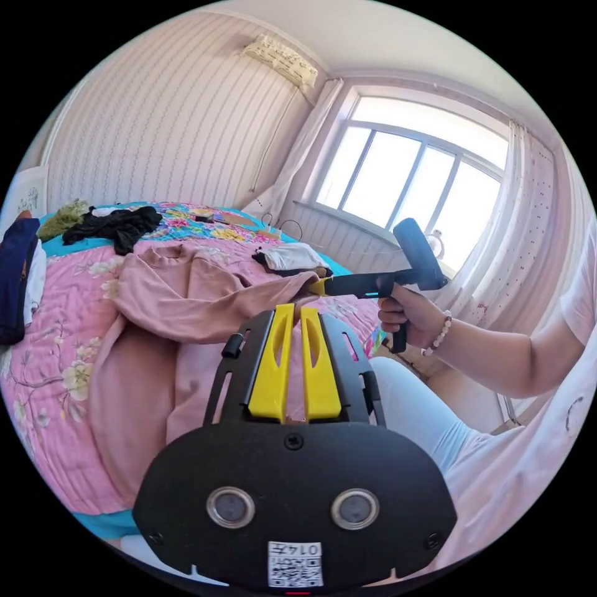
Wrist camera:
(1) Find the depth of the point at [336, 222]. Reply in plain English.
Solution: Depth: 1.90 metres.
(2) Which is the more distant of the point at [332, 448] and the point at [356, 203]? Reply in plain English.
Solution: Probably the point at [356, 203].
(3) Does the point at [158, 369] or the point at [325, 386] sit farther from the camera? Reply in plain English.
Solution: I think the point at [158, 369].
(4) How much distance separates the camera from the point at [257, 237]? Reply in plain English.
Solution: It's about 1.24 metres away.
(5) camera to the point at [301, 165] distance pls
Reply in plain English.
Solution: Roughly 1.81 metres.
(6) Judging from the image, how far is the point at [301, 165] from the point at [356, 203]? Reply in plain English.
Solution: I get 0.86 metres.
